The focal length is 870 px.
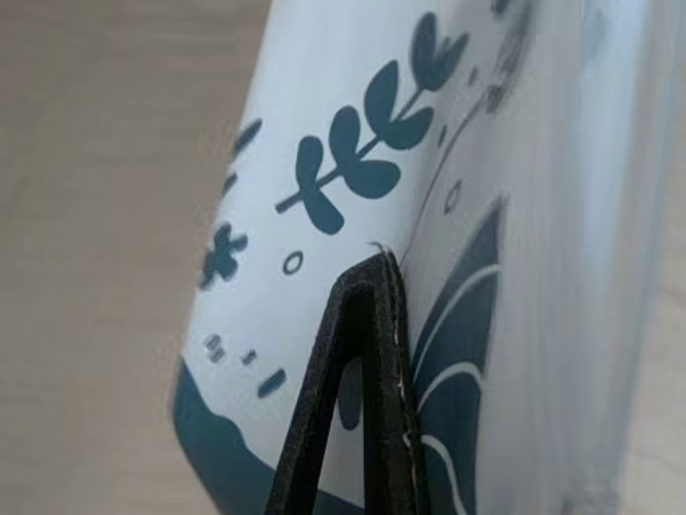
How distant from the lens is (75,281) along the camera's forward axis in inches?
11.85

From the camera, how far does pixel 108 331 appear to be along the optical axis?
0.948 ft

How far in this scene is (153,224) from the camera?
1.018 feet

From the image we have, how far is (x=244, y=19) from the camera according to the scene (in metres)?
0.360

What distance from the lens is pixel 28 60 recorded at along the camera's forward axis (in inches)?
14.20

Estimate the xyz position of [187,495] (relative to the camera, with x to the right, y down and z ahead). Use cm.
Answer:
(-4.6, 7.1, 25.5)

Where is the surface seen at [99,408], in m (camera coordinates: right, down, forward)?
(-0.077, 0.048, 0.274)

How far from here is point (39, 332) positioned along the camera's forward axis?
11.46 inches

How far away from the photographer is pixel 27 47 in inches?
14.34

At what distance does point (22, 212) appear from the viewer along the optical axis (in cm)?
31.9

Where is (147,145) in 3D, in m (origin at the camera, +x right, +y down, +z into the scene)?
(-0.073, -0.041, 0.330)

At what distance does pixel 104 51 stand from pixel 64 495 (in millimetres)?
185

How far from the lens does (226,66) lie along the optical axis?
347mm
